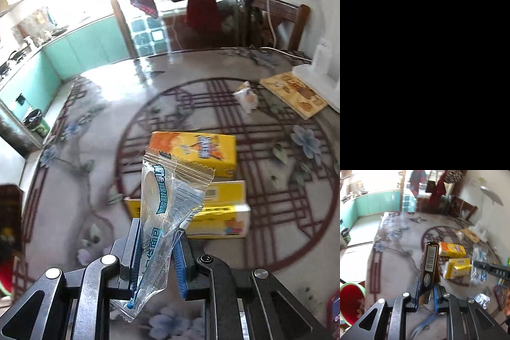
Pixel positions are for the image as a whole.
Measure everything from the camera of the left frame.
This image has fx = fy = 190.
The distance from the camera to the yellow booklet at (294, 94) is 34.3 cm.
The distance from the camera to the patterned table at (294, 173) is 25.9 cm.
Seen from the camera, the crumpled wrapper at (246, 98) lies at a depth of 31.6 cm.
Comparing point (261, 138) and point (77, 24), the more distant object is point (77, 24).
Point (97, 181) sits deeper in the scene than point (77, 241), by 5.4 cm.
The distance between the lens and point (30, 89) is 161.5 cm.
